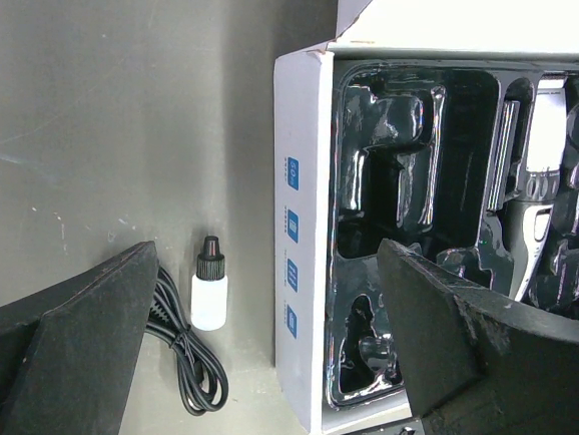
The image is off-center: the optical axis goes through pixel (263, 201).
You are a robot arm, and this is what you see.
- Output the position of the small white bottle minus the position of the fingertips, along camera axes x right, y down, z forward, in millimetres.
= (-31, 35, 73)
